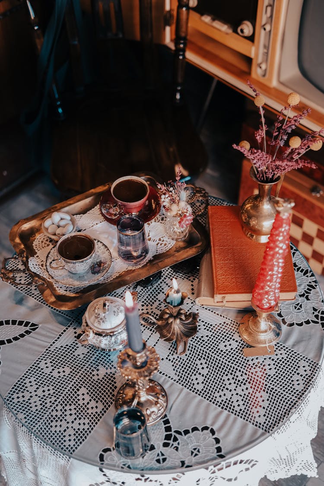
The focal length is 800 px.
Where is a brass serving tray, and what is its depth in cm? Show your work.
Location: (98, 289)
Opposite edges: (4, 260), (206, 245)
Apparent span = sqrt((206 - 4)**2 + (260 - 245)**2) = 203 px
Actual span ~ 36.3 cm
Distance from the camera = focal length * actual span / apparent span = 800 * 36.3 / 203 = 143.1 cm
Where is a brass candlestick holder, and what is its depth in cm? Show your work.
Location: (141, 383)
Opposite edges: (129, 348), (151, 423)
Apparent span = sqrt((151 - 129)**2 + (423 - 348)**2) = 78 px
Actual span ~ 12.1 cm
Distance from the camera = focal length * actual span / apparent span = 800 * 12.1 / 78 = 124.1 cm
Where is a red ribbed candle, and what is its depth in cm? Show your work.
Location: (273, 261)
Opposite edges: (262, 308), (287, 202)
Apparent span = sqrt((287 - 262)**2 + (308 - 202)**2) = 109 px
Actual span ~ 16.7 cm
Distance from the camera = focal length * actual span / apparent span = 800 * 16.7 / 109 = 122.6 cm
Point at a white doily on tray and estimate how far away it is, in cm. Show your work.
Location: (109, 239)
Opposite edges: (28, 260), (165, 235)
Apparent span = sqrt((165 - 28)**2 + (260 - 235)**2) = 139 px
Actual span ~ 25.2 cm
Distance from the camera = focal length * actual span / apparent span = 800 * 25.2 / 139 = 145.0 cm
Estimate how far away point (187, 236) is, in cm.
145.0
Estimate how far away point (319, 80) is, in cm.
162.1
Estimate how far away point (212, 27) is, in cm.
179.0
